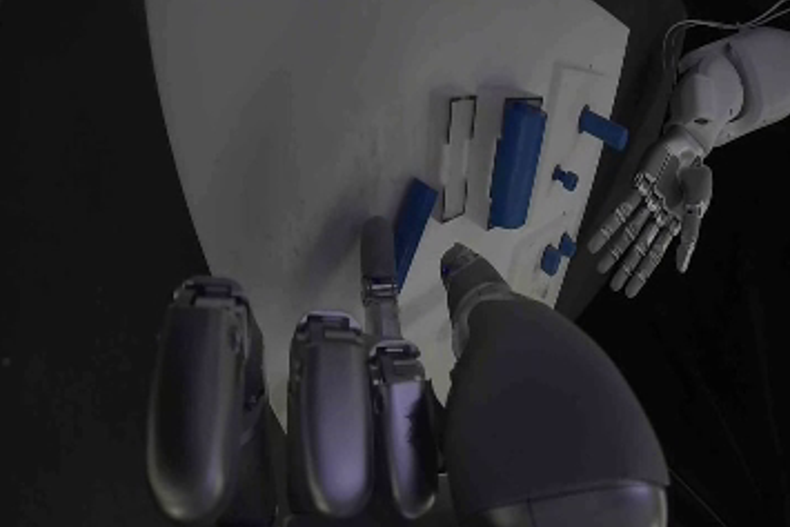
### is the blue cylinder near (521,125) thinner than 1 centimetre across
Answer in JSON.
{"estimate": false}

